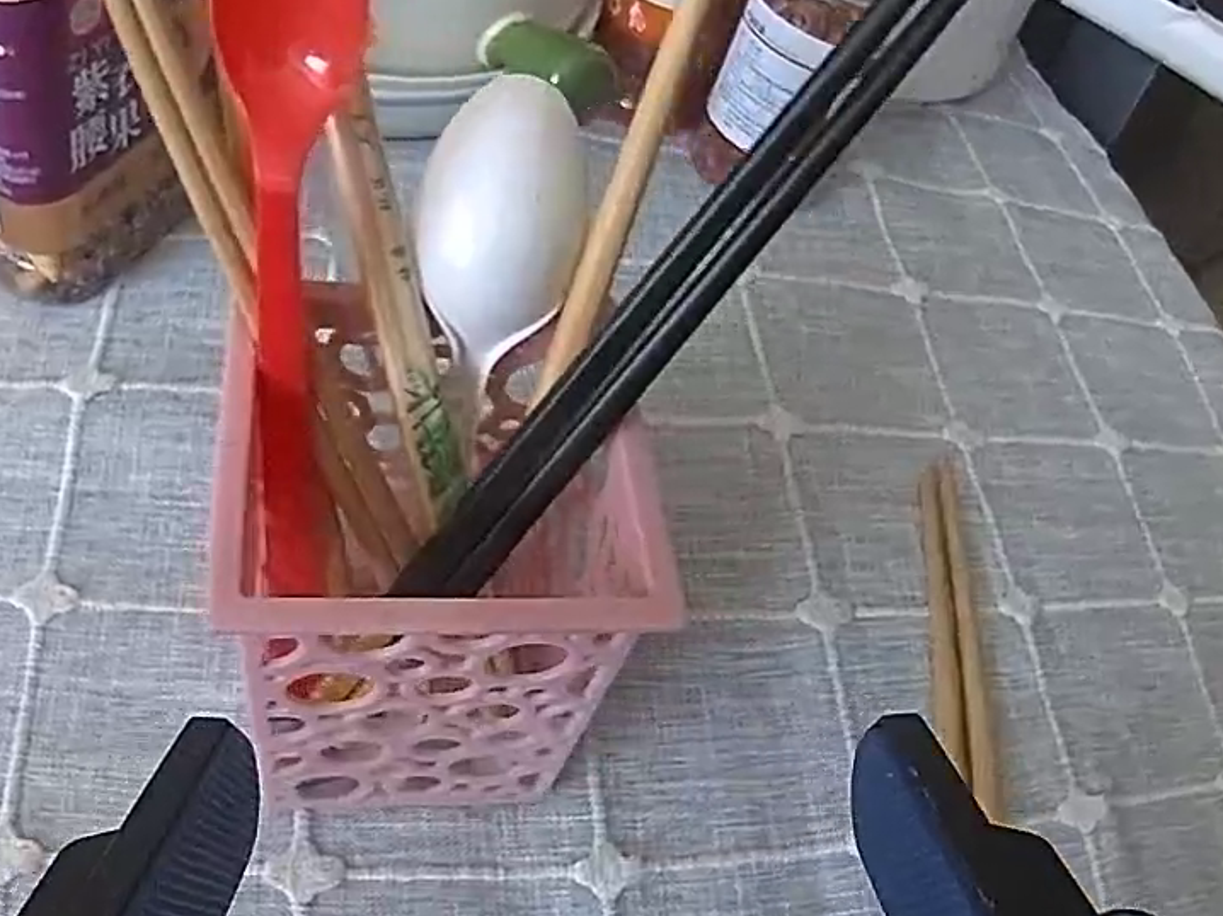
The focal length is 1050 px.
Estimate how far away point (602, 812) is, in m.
0.249
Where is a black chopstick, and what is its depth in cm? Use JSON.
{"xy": [813, 130], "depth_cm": 16.9}
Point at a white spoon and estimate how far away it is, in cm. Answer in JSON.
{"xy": [501, 215], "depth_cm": 19.3}
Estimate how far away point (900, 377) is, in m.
0.367
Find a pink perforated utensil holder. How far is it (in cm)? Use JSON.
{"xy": [378, 698], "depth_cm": 19.0}
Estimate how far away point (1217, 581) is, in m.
0.337
